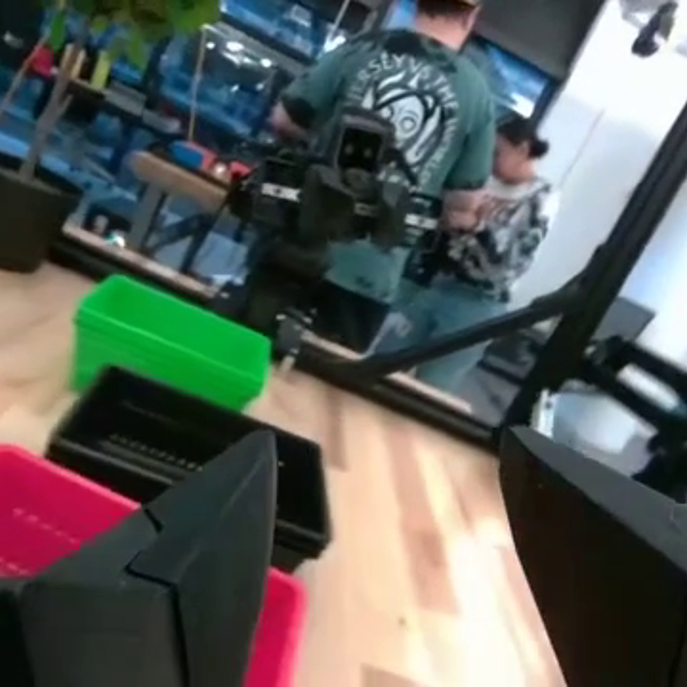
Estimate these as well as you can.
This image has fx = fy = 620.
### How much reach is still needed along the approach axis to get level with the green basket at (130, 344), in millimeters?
approximately 337 millimeters

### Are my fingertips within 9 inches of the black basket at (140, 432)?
no

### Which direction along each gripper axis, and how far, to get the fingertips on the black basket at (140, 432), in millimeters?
139 millimeters to the left, 139 millimeters down, 276 millimeters forward

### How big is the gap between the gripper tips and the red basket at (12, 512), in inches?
approximately 6.8 inches

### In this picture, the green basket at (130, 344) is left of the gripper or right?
left

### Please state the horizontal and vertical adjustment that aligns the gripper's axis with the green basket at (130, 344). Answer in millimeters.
160 millimeters to the left, 98 millimeters down

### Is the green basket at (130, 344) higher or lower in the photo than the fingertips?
higher

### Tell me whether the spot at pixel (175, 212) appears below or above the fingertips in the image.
above

